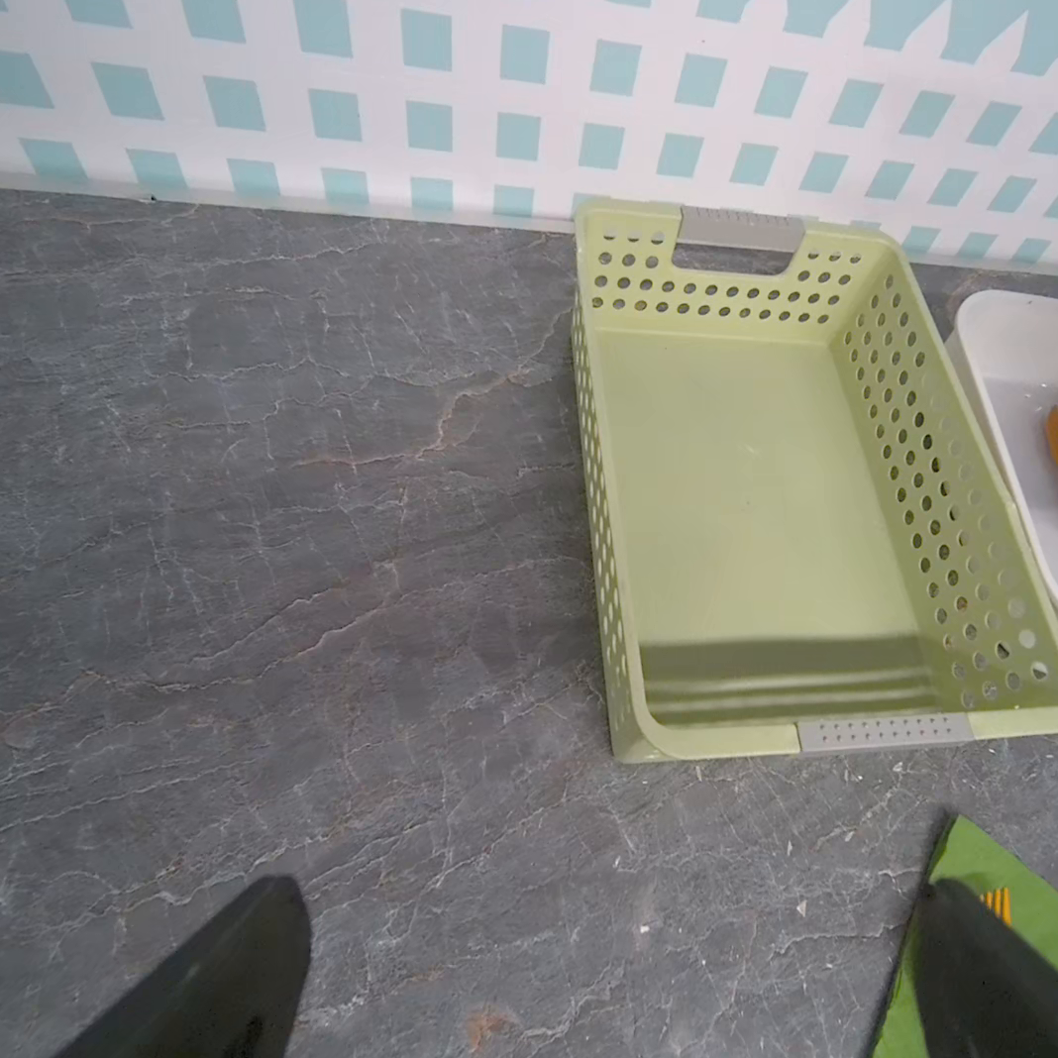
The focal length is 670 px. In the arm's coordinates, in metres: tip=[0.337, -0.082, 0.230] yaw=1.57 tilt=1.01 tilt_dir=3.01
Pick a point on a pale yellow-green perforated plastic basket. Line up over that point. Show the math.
Pale yellow-green perforated plastic basket: pixel (822, 599)
Where the gripper would land: (499, 946)
Gap right in the image ≈ 0.175 m
Gap up in the image ≈ 0.162 m
Image right, in the arm's axes = (cos(yaw), sin(yaw)) = (cos(1.57), sin(1.57)) = (0.001, 1.000)
Image up, in the arm's axes = (-sin(yaw), cos(yaw)) = (-1.000, 0.001)
Move = gap right × image right + gap up × image up = 0.175 × (0.001, 1.000) + 0.162 × (-1.000, 0.001) = (-0.162, 0.175) m
New position = tip + move = (0.337, -0.082) + (-0.162, 0.175) = (0.175, 0.093) m
Distance to move = √((-0.162)² + 0.175²) = 0.238 m
Already lined up (within 0.02 m)? 0.238 ≥ 0.02, so no
